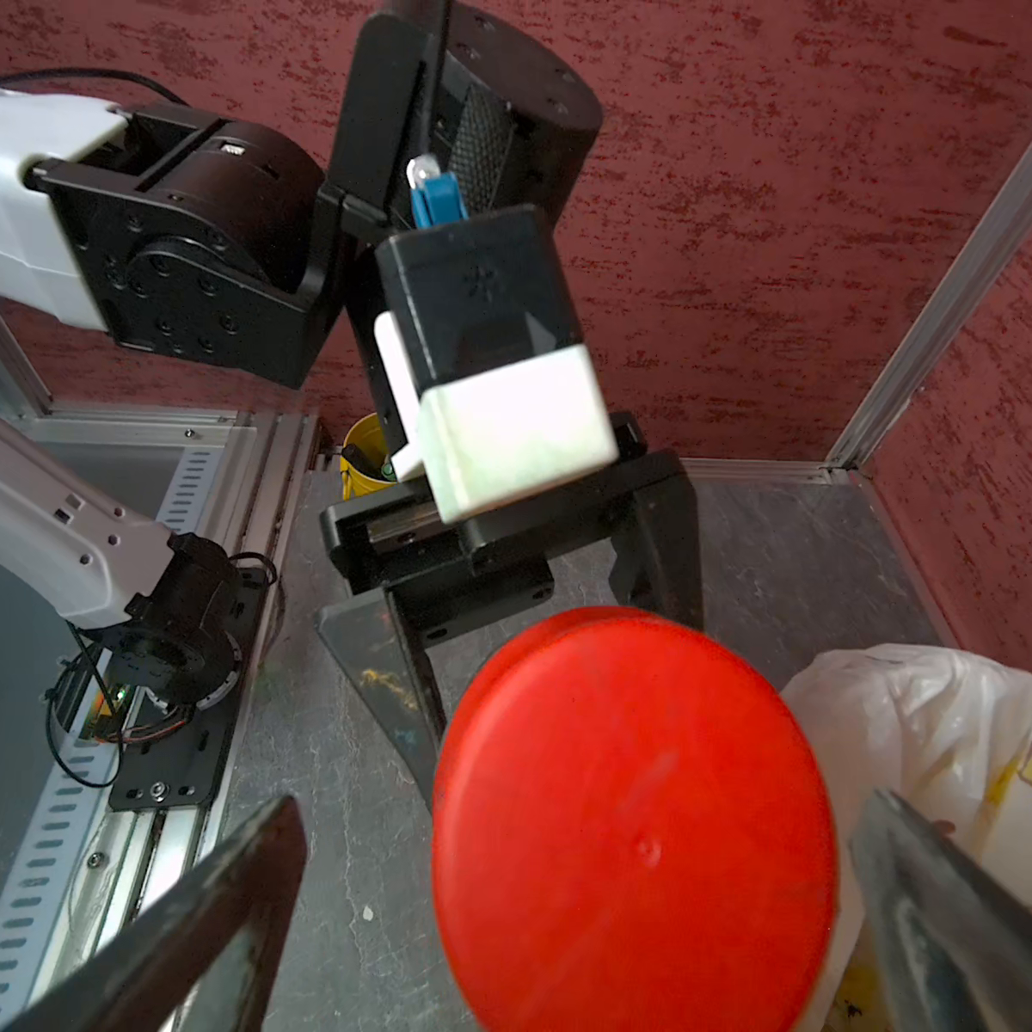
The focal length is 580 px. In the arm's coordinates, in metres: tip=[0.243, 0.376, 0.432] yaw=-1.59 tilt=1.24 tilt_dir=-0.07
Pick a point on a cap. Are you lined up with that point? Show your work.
Cap: pixel (636, 832)
Spot straight below the gripper: (576, 836)
Offset right in the image ≈ 0.006 m
Offset up in the image ≈ -0.003 m
Image right, in the arm's axes = (cos(yaw), sin(yaw)) = (cos(-1.59), sin(-1.59)) = (-0.019, -1.000)
Image up, in the arm's axes = (-sin(yaw), cos(yaw)) = (1.000, -0.019)
Move = offset right × image right + offset up × image up = 0.006 × (-0.019, -1.000) + (-0.003) × (1.000, -0.019) = (-0.003, -0.006) m
Goal = tip + move = (0.243, 0.376) + (-0.003, -0.006) = (0.240, 0.370) m
Distance to move = √((-0.003)² + (-0.006)²) = 0.007 m
Lined up (within 0.02 m)? 0.007 < 0.02, so yes
